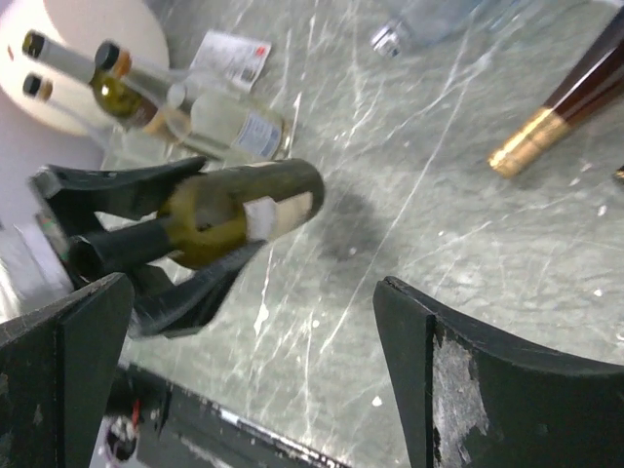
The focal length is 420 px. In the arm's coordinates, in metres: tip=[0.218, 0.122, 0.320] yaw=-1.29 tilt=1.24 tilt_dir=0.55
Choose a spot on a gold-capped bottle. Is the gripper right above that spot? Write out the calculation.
Gold-capped bottle: at (530, 136)
Going straight down, the gripper lands at: (475, 326)
Gap right in the picture ≈ 0.072 m
Gap up in the picture ≈ 0.151 m
Picture right, in the arm's axes = (cos(yaw), sin(yaw)) = (cos(-1.29), sin(-1.29)) = (0.277, -0.961)
Picture up, in the arm's axes = (-sin(yaw), cos(yaw)) = (0.961, 0.277)
Move = gap right × picture right + gap up × picture up = 0.072 × (0.277, -0.961) + 0.151 × (0.961, 0.277) = (0.165, -0.027) m
Goal = tip + move = (0.218, 0.122) + (0.165, -0.027) = (0.383, 0.095) m
Length of the move = √(0.165² + (-0.027)²) = 0.167 m
Lined up (within 0.02 m)? 0.167 ≥ 0.02, so no
